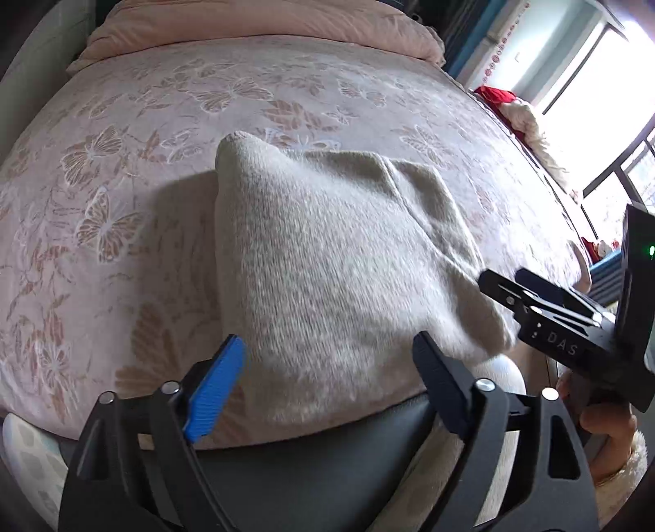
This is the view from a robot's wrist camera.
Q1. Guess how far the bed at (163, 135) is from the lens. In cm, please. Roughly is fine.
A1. 27

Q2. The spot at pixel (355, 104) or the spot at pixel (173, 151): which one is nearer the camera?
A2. spot at pixel (173, 151)

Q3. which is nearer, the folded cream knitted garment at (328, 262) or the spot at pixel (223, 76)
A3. folded cream knitted garment at (328, 262)

